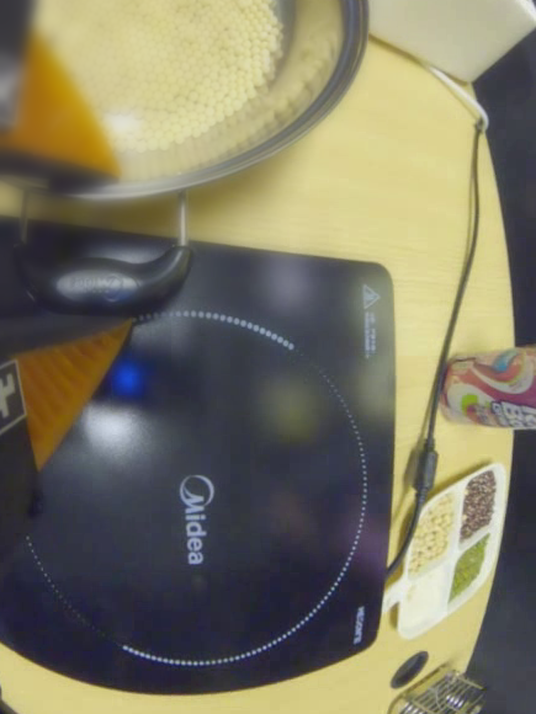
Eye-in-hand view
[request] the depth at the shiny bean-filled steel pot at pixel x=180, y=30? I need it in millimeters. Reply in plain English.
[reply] It's 169 millimeters away.
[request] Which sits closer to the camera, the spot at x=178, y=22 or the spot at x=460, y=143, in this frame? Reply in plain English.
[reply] Closer: the spot at x=178, y=22
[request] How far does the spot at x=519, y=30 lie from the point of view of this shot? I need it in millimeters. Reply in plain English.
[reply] Roughly 233 millimeters from the viewpoint.
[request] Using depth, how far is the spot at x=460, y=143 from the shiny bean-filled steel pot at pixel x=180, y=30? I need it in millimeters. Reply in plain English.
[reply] 363 millimeters
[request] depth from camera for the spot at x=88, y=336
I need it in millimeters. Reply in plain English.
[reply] I'd say 115 millimeters.
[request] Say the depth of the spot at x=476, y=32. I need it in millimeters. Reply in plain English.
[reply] About 254 millimeters.
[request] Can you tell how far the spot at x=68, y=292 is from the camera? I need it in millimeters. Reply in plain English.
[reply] That's 122 millimeters.
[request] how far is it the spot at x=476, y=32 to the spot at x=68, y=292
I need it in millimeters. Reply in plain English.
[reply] That's roughly 466 millimeters.
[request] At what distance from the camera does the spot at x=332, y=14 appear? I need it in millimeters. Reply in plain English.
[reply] Depth: 151 millimeters.
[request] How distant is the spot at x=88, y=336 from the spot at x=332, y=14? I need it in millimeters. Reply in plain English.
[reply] Roughly 208 millimeters.
